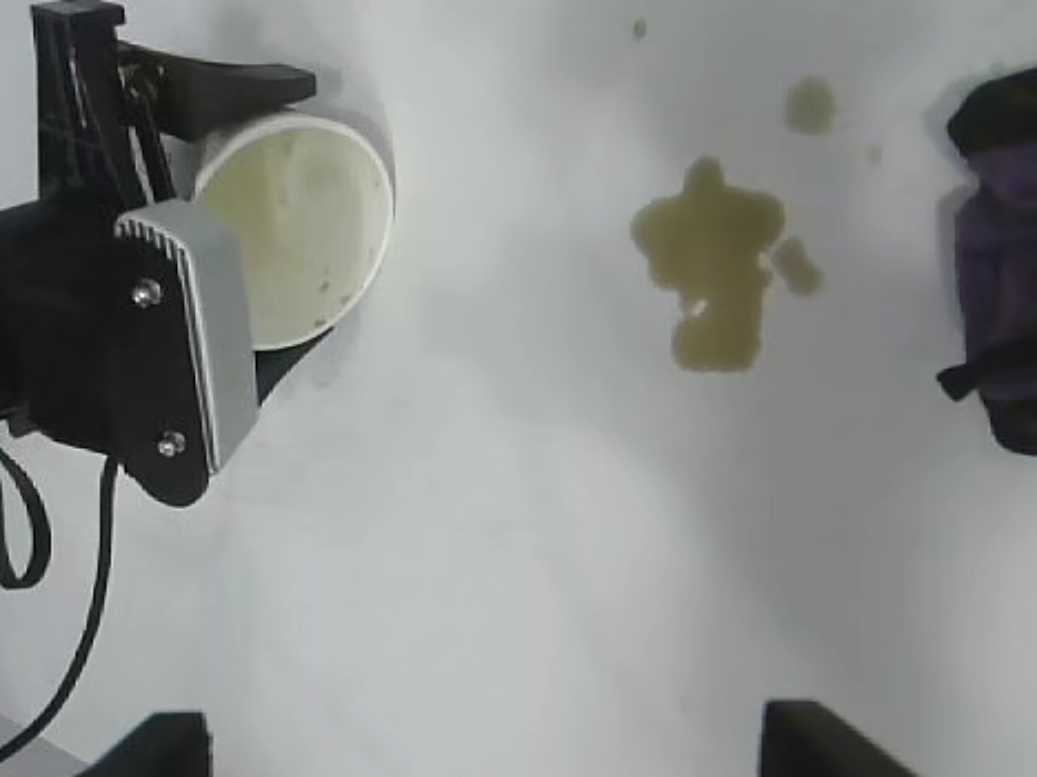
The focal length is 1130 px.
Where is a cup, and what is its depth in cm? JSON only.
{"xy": [303, 214], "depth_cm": 41.7}
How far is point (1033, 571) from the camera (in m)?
0.291
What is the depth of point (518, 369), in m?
0.393
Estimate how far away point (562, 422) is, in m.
0.384
